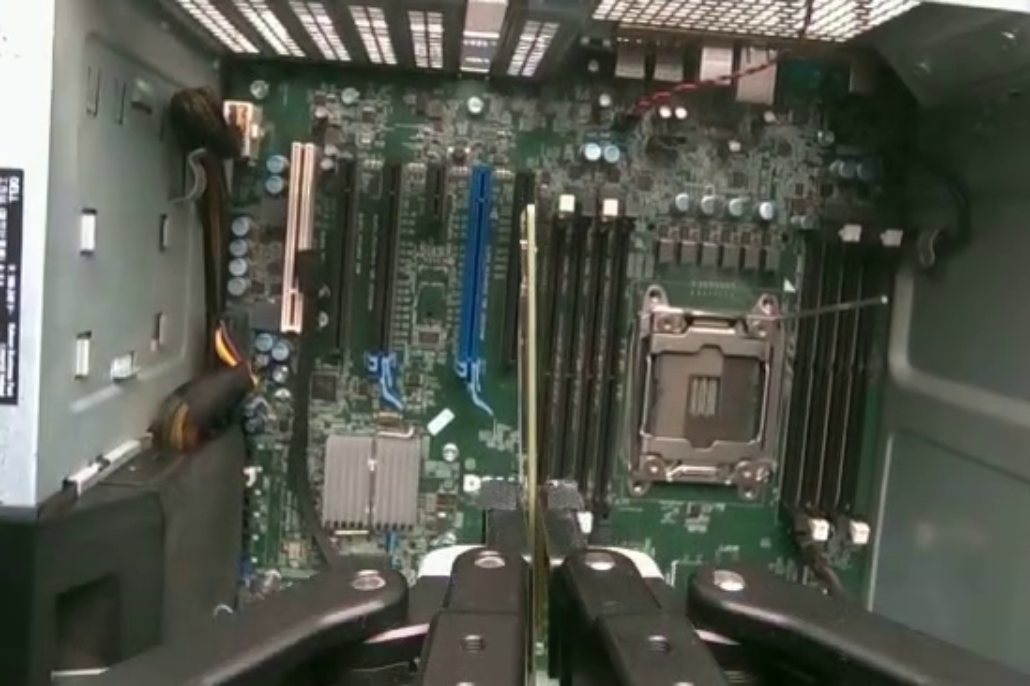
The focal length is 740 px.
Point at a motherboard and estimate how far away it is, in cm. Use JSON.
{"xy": [696, 212], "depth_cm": 35.6}
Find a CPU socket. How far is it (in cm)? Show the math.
Position in the image: (704, 368)
Edges: (702, 483), (708, 314)
Span in pixels = √((708 − 702)² + (483 − 314)²) = 169 px
Physical span ≈ 8.3 cm
Depth = focal length × physical span ÷ span in pixels = 740 × 8.3 ÷ 169 = 36.3 cm
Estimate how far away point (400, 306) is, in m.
0.352
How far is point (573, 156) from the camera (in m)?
0.352
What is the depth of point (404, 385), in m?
0.354
